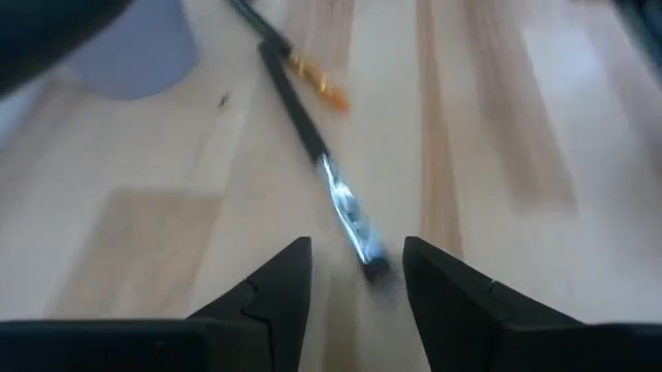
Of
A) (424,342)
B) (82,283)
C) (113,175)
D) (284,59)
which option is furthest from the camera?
(284,59)

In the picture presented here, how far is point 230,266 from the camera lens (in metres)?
0.12

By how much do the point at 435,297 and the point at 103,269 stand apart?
0.384 ft

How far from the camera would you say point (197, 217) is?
0.13 meters

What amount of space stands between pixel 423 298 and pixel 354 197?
50mm

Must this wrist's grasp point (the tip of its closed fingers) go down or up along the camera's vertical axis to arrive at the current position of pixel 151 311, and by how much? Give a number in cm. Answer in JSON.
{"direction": "down", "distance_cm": 2.3}

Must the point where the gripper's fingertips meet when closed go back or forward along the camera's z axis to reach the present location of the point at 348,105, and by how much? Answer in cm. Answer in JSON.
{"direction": "forward", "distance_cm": 4.3}

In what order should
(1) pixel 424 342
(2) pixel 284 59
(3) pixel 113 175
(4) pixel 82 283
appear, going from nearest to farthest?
(1) pixel 424 342, (4) pixel 82 283, (3) pixel 113 175, (2) pixel 284 59

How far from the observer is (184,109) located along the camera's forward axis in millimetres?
158

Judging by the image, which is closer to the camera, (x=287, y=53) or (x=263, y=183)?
(x=263, y=183)

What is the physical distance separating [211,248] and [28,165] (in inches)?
3.79

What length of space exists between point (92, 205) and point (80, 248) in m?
0.02

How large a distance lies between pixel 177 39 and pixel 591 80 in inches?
7.55

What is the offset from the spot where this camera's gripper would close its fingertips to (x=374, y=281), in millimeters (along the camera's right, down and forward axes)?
(4, 12, 4)

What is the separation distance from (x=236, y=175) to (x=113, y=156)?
5.8cm

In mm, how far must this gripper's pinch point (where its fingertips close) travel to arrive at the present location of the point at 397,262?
16

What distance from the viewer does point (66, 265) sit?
0.12 metres

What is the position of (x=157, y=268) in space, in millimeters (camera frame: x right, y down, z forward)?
(-64, 29, 122)

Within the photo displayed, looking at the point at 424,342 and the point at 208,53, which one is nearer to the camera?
the point at 424,342

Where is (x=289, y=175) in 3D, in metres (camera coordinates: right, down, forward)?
(-0.018, -0.006, 0.138)

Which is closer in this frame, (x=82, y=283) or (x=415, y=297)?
(x=415, y=297)

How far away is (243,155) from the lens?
14.4 centimetres

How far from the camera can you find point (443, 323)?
79 millimetres

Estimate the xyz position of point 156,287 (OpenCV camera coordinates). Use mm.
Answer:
(-63, 35, 118)

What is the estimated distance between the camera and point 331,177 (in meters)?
0.13

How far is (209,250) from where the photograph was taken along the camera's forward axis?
0.12 meters

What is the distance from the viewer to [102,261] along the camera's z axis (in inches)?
4.87
